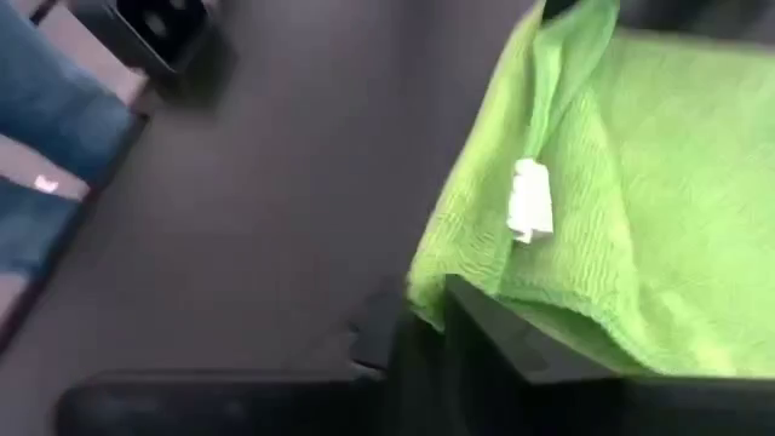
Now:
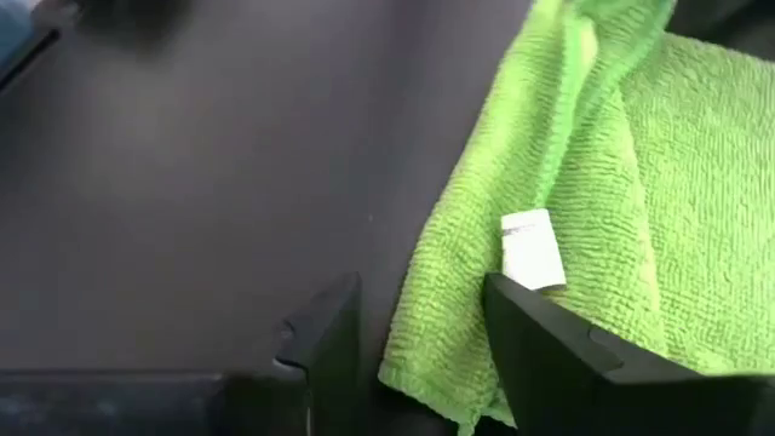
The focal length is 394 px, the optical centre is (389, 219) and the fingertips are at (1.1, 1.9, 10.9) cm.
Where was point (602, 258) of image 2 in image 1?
[581, 222]
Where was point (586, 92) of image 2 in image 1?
[558, 93]
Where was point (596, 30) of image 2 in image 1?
[562, 49]
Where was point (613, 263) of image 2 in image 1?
[590, 227]
